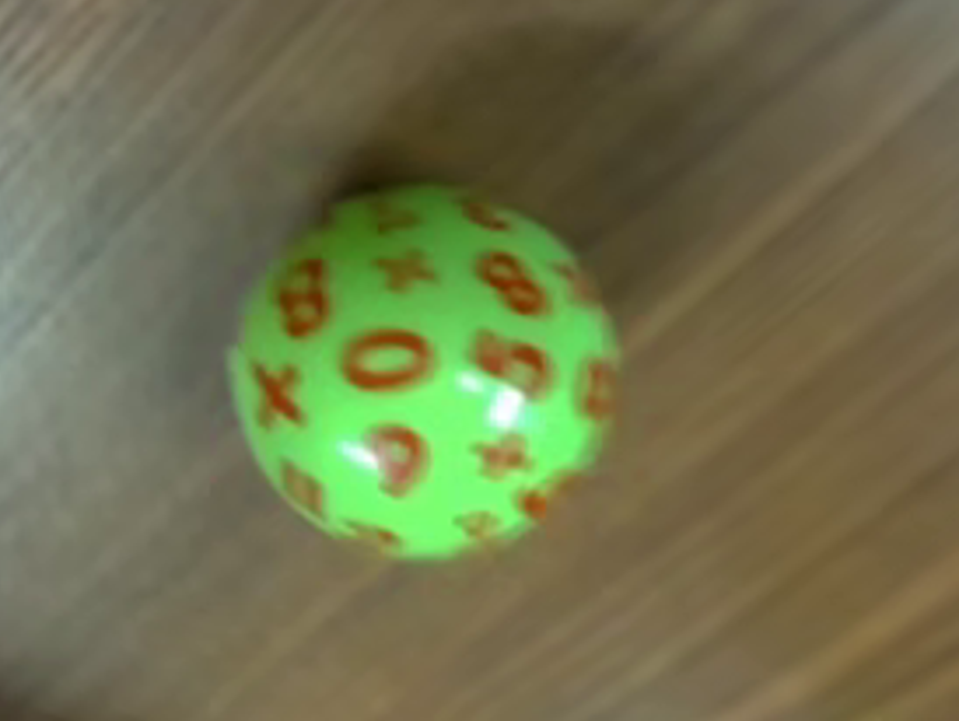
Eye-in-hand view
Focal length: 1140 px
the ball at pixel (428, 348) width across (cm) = 6
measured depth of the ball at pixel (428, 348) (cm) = 17
